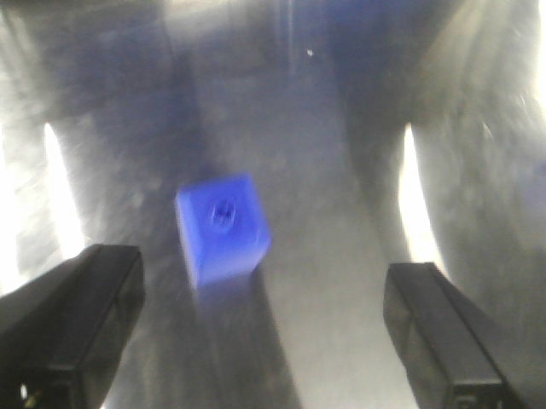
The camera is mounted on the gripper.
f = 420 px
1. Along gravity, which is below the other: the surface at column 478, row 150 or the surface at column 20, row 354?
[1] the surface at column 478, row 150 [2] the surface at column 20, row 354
1
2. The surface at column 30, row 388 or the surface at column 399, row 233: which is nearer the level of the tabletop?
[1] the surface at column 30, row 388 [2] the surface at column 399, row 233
2
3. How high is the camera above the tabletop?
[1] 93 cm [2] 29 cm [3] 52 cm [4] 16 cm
2
